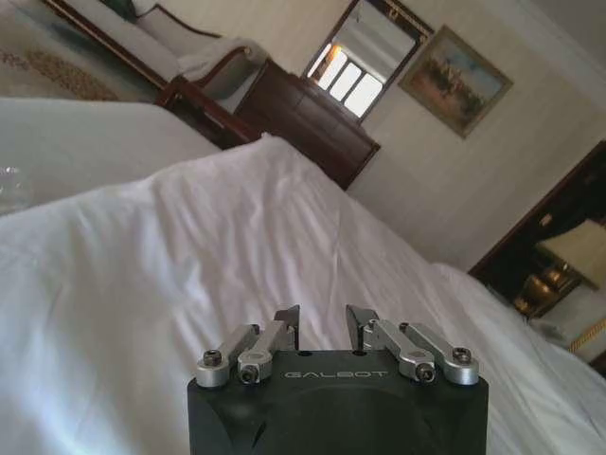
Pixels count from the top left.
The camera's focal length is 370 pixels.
What depth would a depth sensor at the camera report for point (569, 221)?
Answer:
11.0 ft.
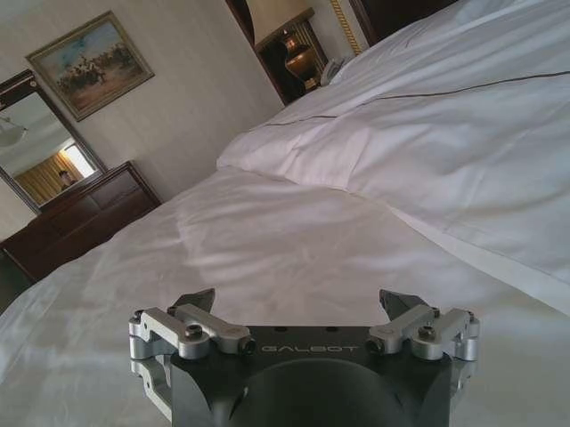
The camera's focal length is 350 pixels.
What depth would a depth sensor at the camera report for point (16, 188)?
Answer:
9.7 ft.
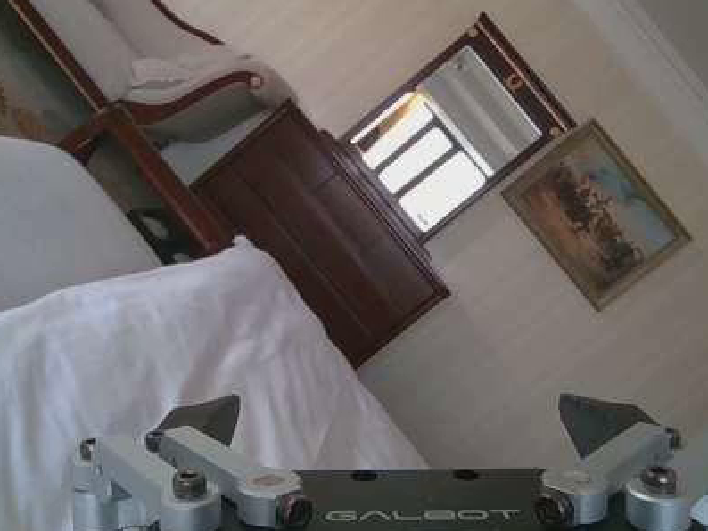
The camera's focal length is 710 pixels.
What depth would a depth sensor at the camera report for point (628, 314)?
Answer:
12.0 ft.
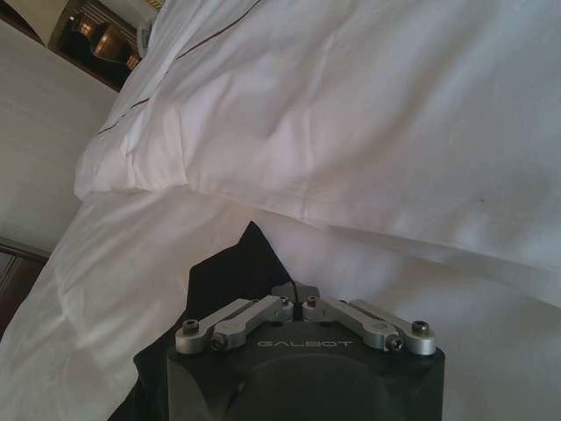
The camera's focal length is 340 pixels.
What depth would a depth sensor at the camera report for point (290, 99)?
Answer:
0.7 ft.
